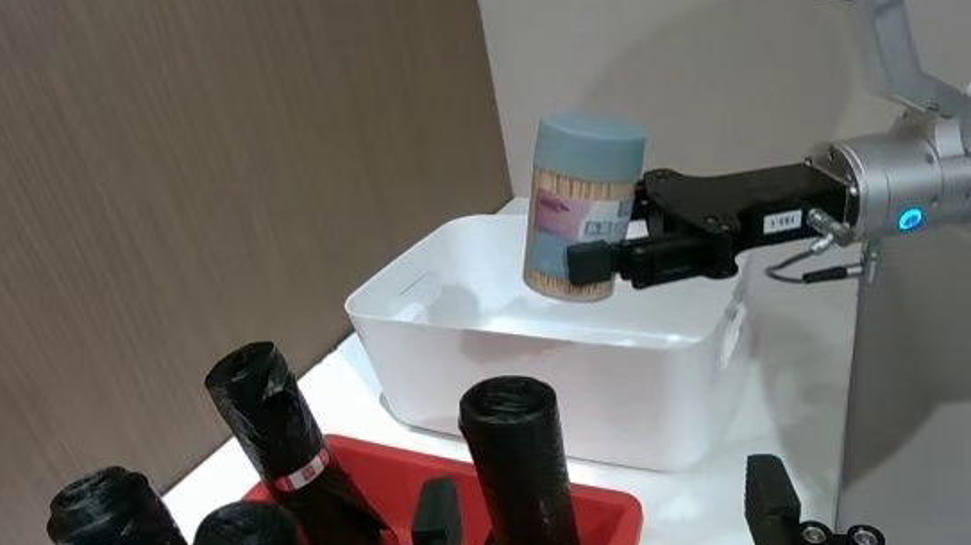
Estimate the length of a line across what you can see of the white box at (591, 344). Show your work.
Real span ≈ 33.6 cm
Opposite edges: (348, 300), (744, 372)
Span in pixels = √((744 - 348)² + (372 - 300)²) = 402 px
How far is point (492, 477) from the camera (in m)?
0.342
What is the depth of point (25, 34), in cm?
45.2
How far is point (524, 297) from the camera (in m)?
0.716
